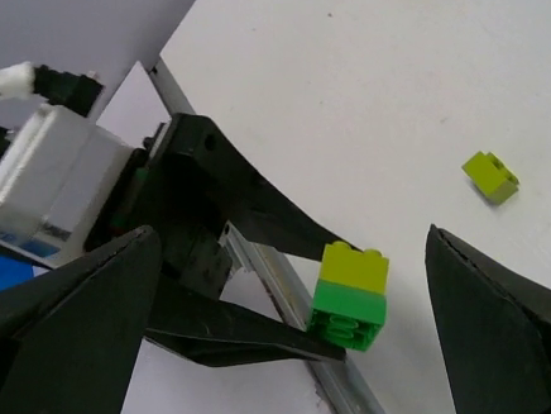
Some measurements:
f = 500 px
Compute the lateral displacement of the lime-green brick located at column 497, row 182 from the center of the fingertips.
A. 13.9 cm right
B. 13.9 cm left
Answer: A.
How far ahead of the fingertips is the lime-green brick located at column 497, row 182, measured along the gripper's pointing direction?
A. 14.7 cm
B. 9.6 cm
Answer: A.
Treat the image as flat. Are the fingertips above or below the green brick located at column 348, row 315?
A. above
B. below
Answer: A.
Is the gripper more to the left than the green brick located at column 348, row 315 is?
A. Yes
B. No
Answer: A.
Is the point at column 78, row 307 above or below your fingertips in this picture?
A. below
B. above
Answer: A.
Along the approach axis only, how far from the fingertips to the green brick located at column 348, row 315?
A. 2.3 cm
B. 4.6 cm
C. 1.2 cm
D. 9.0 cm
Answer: C.
